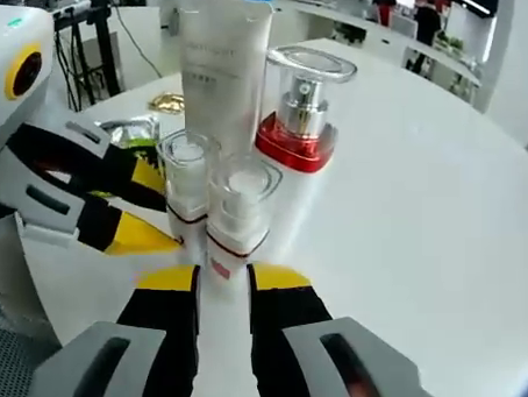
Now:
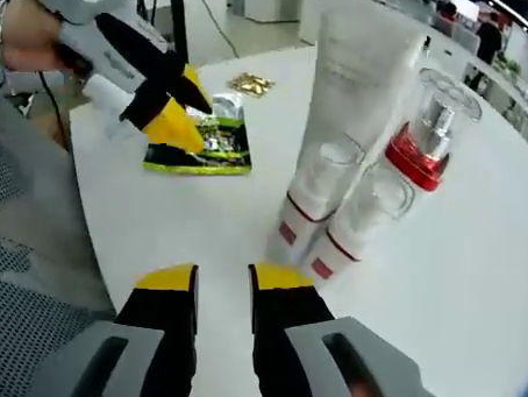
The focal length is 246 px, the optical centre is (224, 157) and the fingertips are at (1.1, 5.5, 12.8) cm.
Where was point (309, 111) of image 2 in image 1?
[185, 117]
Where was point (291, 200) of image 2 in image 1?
[170, 206]
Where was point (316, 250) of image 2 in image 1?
[210, 252]
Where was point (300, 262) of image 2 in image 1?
[205, 265]
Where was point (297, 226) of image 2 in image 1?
[182, 231]
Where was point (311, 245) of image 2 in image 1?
[204, 247]
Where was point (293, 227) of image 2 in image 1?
[181, 232]
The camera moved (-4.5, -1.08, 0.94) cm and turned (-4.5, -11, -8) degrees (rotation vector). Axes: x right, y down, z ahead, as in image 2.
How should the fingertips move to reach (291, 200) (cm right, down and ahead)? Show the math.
In image 1: (170, 206)
Lens distortion: small
Corrected for the turn = (170, 206) rotated by (4.5, 11, 8) degrees = (214, 181)
Disparity in x = 214 - 291 = -77 px
Pixels from centre = 214 - 224 = -10 px
Depth = (focal length * move right - pixels from centre * move ahead) / disparity = (246 * (-4.5) - (-10) * 0.94) / (-77) = (-1107 - (-9.4)) / (-77) = -1097.6 / (-77) = 14.3 cm
Right of the camera = (x - centre x) * depth / focal length = (291 - 224) * 14.3 / 246 = 3.9 cm
Down from the camera = (y - centre y) * depth / focal length = (200 - 157) * 14.3 / 246 = 2.5 cm
Offset = (right, down, depth) - fingertips = (3.9, 2.5, 14.3) - (1.1, 5.5, 12.8) = (2.8, -3.0, 1.5) cm
Between the fingers? no
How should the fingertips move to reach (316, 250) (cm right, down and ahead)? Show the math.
In image 1: (210, 252)
Lens distortion: too large to triangulate
Estimated depth: about 13.5 cm
Right of the camera: about 5.6 cm
Down from the camera: about 5.7 cm
Offset = (right, down, depth) - fingertips = (5.6, 5.7, 13.5) - (1.1, 5.5, 12.8) = (4.5, 0.2, 0.7) cm
Between the fingers? maybe
